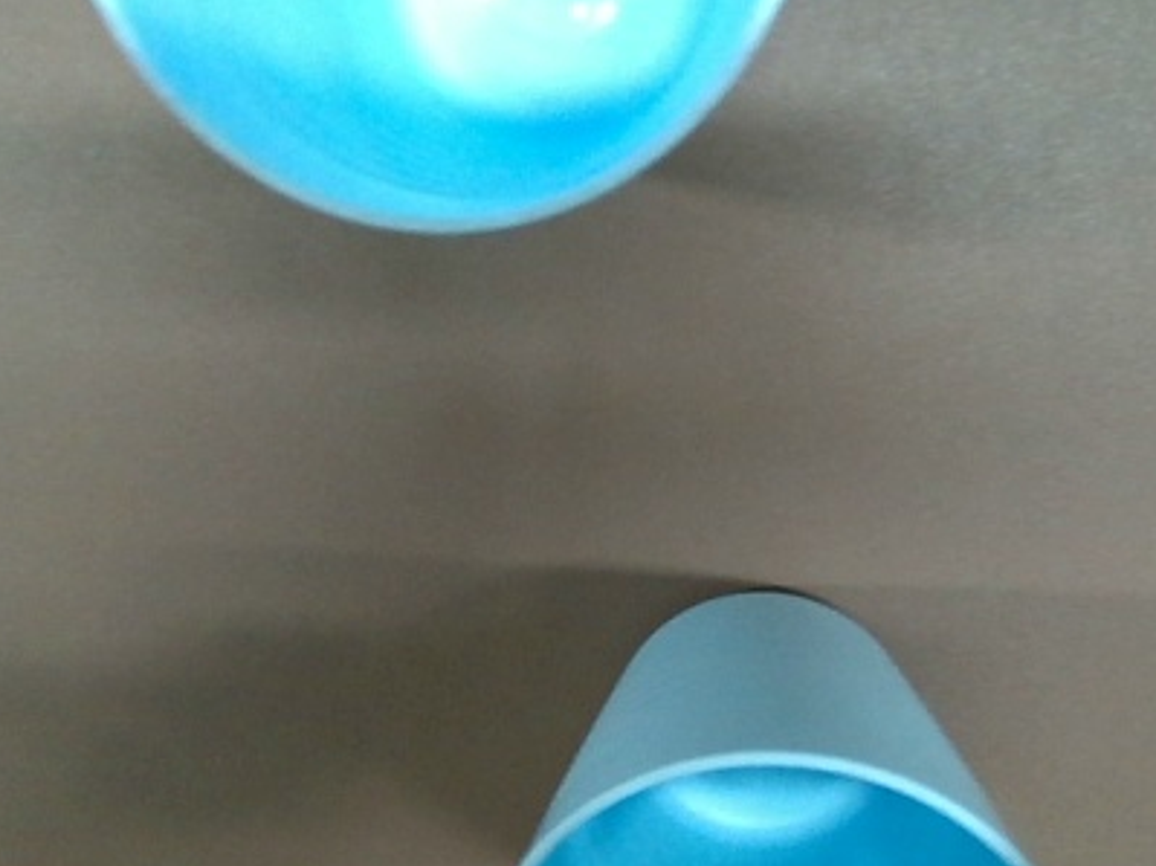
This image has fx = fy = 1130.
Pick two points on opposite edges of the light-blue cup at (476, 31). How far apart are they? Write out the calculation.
True size ≈ 6.8 cm
Edge pixels: (114, 31), (763, 31)
Size in pixels = 763 - 114 = 649 px
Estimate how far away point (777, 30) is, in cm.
18.7
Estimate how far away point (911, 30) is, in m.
0.185
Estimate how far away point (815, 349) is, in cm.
20.2
